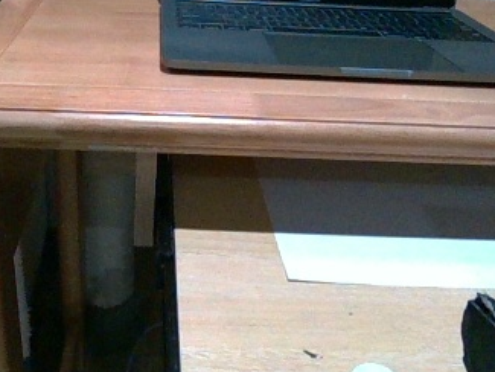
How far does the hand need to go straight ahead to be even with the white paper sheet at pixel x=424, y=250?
0.238 m
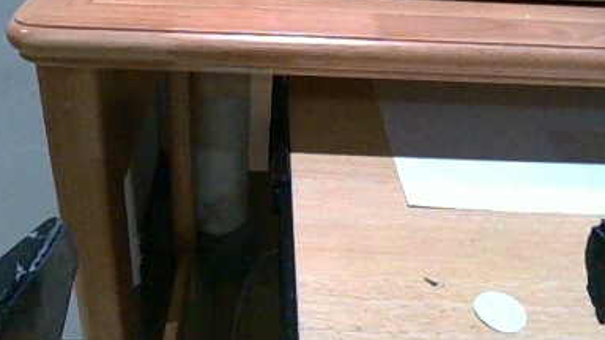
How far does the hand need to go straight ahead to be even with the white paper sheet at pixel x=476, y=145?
0.268 m
